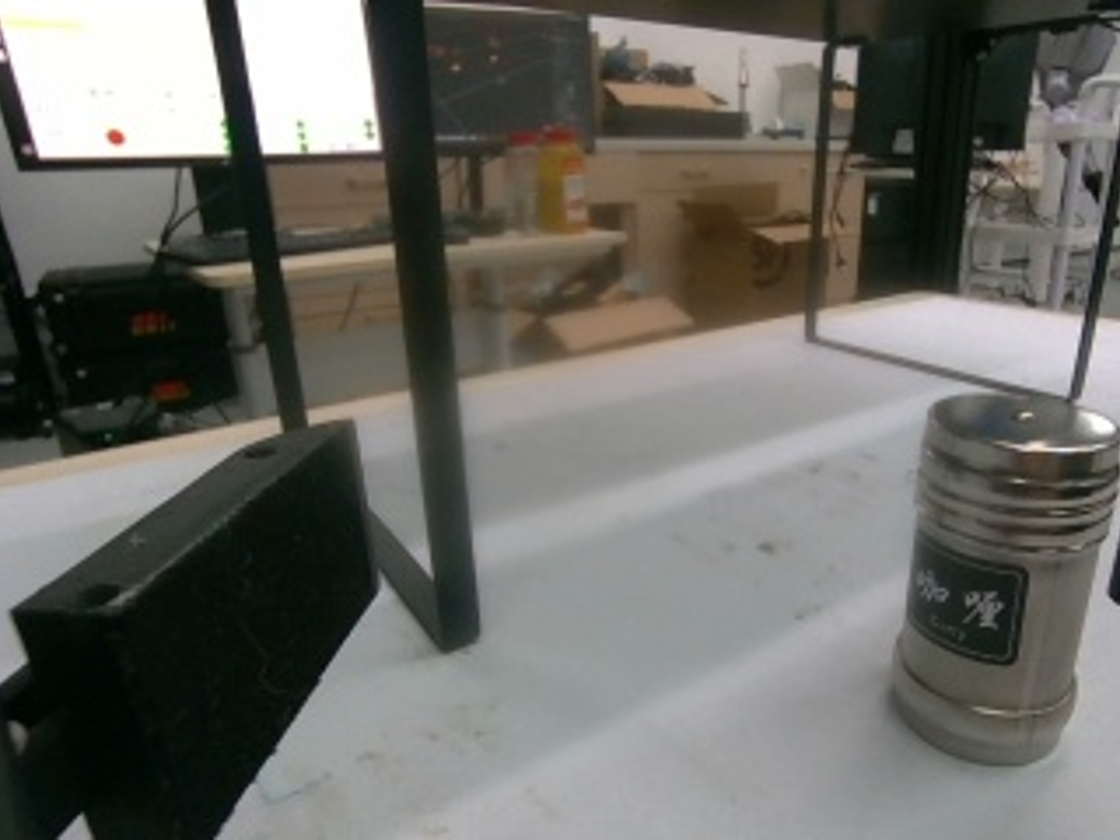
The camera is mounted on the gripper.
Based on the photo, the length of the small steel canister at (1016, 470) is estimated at 86 millimeters.
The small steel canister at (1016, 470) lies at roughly 154 millimeters from the camera.
